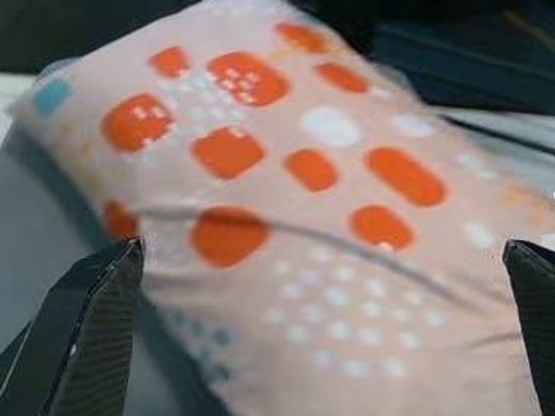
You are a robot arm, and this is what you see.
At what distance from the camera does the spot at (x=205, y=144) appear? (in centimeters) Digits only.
50.8
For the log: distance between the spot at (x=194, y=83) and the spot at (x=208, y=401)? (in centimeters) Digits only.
27.5
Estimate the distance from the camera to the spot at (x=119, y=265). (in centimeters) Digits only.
10.2
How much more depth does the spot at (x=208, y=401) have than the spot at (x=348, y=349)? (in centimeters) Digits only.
8.7
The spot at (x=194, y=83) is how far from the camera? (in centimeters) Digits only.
55.6
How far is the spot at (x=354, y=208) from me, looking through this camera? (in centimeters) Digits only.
47.7
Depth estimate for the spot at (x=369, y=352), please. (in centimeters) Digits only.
41.5
